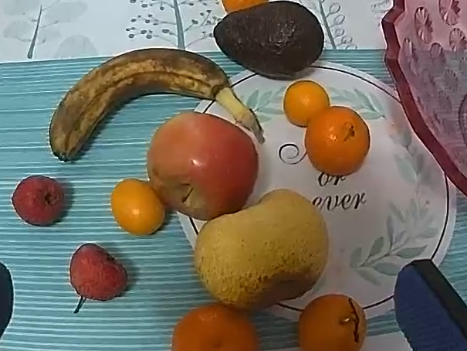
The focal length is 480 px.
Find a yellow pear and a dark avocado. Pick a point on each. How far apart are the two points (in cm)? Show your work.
Yellow pear: at (261, 249), depth ≈ 22.1 cm
Dark avocado: at (269, 37), depth ≈ 32.6 cm
Offset across the image ≈ 12.4 cm
Depth offset = 32.6 − 22.1 = 10.5 cm
Straight-line distance = √(offset across the image² + depth offset²) = √(12.4² + 10.5²) = 16.2 cm
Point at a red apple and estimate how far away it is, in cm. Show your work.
Location: (201, 165)
Opposite edges: (149, 149), (254, 184)
Size in the image = √((254 − 149)² + (184 − 149)²) = 111 px
Physical size ≈ 6.4 cm
Distance from the camera = focal length × physical size ÷ size in the image = 480 × 6.4 ÷ 111 = 27.7 cm
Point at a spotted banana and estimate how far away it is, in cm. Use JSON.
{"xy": [140, 87], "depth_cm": 33.6}
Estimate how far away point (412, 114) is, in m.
0.262
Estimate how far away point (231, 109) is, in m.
0.329
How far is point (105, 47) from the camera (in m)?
0.381
